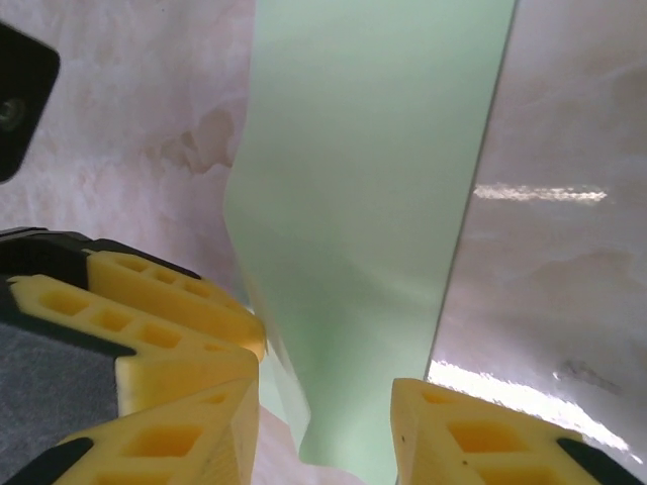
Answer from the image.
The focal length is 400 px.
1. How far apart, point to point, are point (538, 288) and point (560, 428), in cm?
4.3 centimetres
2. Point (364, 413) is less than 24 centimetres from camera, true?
yes
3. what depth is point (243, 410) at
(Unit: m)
0.079 metres
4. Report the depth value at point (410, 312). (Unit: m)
0.124 metres
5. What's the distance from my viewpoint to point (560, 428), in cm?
6.6 centimetres
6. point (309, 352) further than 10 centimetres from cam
yes
